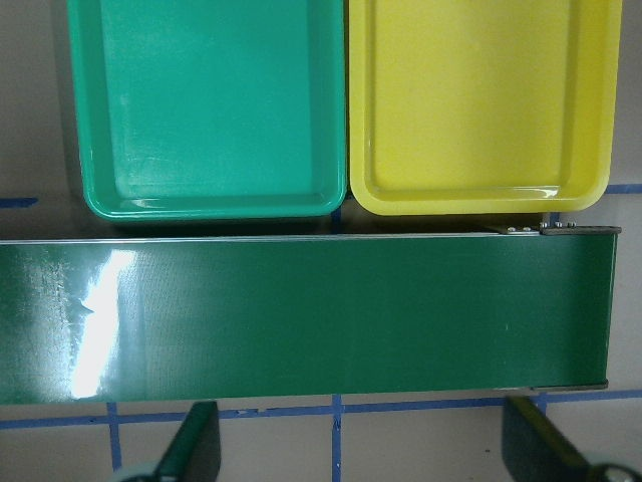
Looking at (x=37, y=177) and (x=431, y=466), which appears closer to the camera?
(x=37, y=177)

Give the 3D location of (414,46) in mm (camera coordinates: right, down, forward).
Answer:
(91, -193, 462)

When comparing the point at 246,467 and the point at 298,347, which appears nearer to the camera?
the point at 298,347

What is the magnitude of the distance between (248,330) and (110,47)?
0.300m

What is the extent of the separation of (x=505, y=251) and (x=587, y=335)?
12.0cm

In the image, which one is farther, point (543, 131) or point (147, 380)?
point (543, 131)

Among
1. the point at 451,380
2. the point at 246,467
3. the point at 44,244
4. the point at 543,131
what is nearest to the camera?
the point at 44,244

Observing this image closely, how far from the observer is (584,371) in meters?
0.452

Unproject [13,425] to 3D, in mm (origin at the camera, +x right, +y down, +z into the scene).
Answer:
(-336, 200, 503)

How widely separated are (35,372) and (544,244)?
479mm

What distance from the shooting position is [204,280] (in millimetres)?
418

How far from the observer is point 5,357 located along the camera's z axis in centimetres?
41.9

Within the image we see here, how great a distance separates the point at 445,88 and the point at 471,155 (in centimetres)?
7.2

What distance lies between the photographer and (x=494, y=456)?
54.1cm

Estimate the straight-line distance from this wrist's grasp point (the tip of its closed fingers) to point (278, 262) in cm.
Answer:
26.6

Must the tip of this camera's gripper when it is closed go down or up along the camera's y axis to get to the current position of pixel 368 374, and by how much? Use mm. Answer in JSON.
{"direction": "down", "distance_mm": 67}

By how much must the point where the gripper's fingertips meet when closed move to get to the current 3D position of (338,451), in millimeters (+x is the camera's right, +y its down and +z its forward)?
(6, 180, 368)

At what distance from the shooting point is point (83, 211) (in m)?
0.471

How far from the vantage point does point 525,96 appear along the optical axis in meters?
0.477

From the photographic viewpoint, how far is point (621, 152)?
492 mm

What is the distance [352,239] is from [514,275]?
155mm

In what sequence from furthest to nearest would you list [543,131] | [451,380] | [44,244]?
1. [543,131]
2. [451,380]
3. [44,244]

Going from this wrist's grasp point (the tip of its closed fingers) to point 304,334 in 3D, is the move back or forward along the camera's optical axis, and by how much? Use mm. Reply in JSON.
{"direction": "forward", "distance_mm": 270}

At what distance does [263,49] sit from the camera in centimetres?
45.4

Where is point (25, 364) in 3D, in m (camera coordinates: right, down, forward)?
(-0.270, 0.111, 0.421)

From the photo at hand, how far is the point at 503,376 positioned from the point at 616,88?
31.8cm

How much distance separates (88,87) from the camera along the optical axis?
43.5 cm
